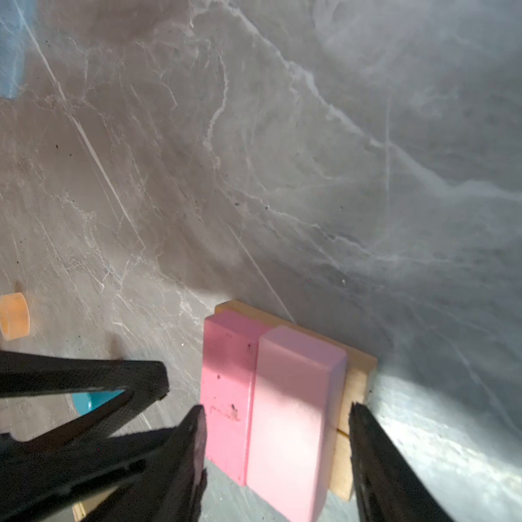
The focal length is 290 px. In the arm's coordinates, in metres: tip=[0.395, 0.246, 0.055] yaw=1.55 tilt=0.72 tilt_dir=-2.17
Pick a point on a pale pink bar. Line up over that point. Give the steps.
Pale pink bar: at (301, 366)
Where the gripper would land: (290, 406)
Gap right in the picture ~ 0.005 m
Gap up in the picture ~ 0.015 m
Picture right, in the arm's axes = (cos(yaw), sin(yaw)) = (cos(1.55), sin(1.55)) = (0.021, 1.000)
Picture up, in the arm's axes = (-sin(yaw), cos(yaw)) = (-1.000, 0.021)
Move = gap right * picture right + gap up * picture up = 0.005 * (0.021, 1.000) + 0.015 * (-1.000, 0.021) = (-0.015, 0.005) m
Target = tip + move = (0.395, 0.246) + (-0.015, 0.005) = (0.380, 0.251) m
Length of the move = sqrt((-0.015)**2 + 0.005**2) = 0.016 m
Lined up before the move (within 0.02 m)? 0.016 < 0.02, so yes
